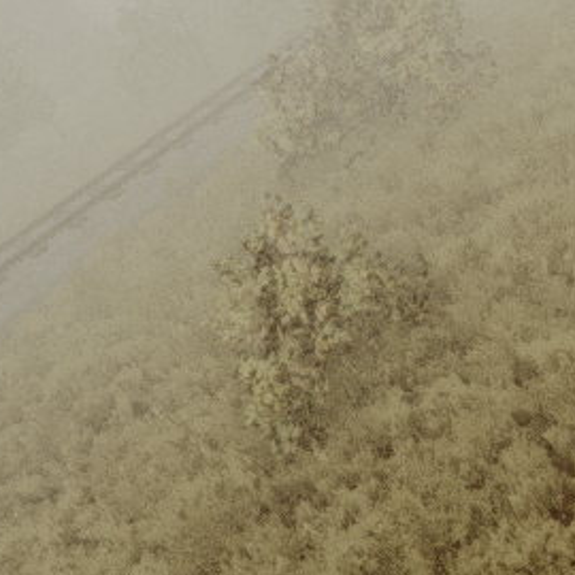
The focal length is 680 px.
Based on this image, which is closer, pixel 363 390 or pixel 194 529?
pixel 194 529

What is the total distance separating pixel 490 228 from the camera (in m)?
8.07

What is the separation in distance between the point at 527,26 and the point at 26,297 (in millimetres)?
11375

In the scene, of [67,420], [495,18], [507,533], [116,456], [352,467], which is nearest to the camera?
[507,533]

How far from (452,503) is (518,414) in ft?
3.47

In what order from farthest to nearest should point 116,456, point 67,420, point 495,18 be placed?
point 495,18 → point 67,420 → point 116,456

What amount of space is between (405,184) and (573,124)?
2446 millimetres

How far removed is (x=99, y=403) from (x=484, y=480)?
5884 millimetres

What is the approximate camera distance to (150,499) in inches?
323

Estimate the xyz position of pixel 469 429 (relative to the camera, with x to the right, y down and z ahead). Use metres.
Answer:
(1.60, 1.17, 6.12)

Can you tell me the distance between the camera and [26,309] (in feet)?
46.2

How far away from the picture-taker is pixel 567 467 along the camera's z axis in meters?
5.93

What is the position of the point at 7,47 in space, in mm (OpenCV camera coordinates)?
(-10306, -8999, 24934)

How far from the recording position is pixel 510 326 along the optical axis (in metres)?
6.81

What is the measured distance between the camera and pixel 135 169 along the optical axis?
54.4ft

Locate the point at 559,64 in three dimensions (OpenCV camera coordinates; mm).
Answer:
(4541, -3725, 10577)

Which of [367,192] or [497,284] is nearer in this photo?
[497,284]

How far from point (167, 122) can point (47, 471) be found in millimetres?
12425

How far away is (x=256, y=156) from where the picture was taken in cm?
1397

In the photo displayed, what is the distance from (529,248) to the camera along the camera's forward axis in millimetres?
7584

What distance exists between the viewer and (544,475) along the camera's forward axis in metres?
5.55

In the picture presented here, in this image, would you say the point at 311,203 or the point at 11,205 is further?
the point at 11,205

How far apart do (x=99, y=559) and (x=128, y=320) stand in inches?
179
